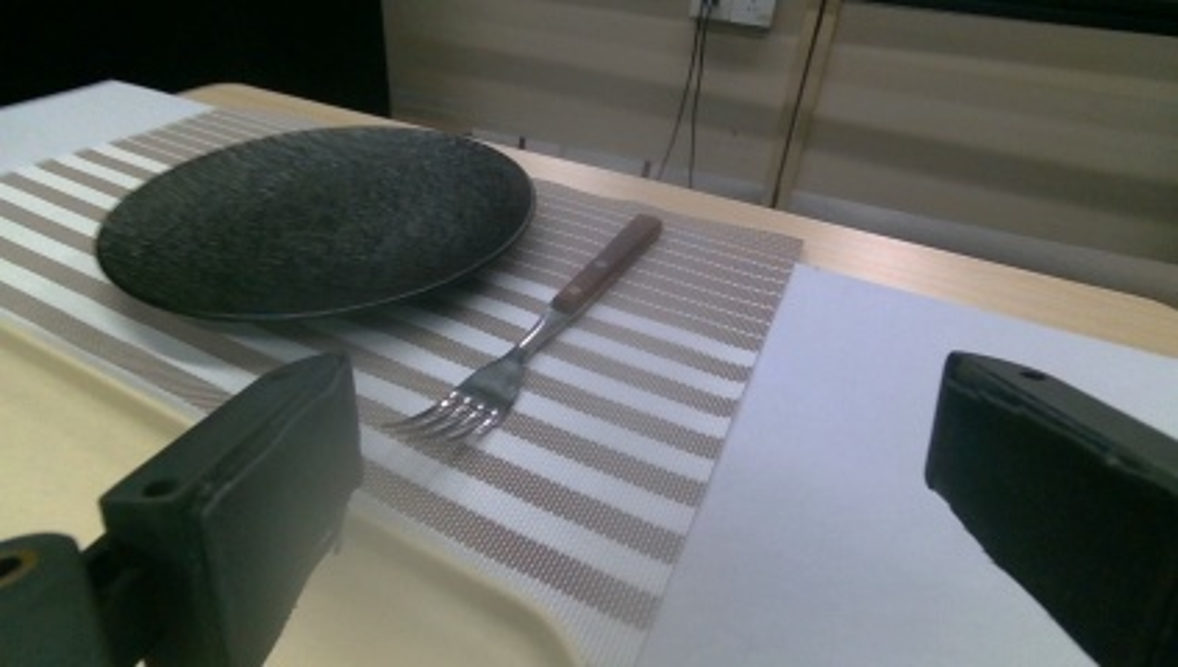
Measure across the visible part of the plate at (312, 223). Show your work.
True size ≈ 19.6 cm
Edge pixels: (99, 244), (531, 201)
Apparent size = √((531 - 99)² + (244 - 201)²) = 434 px
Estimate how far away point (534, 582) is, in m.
0.174
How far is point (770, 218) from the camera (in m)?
0.408
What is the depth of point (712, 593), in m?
0.174
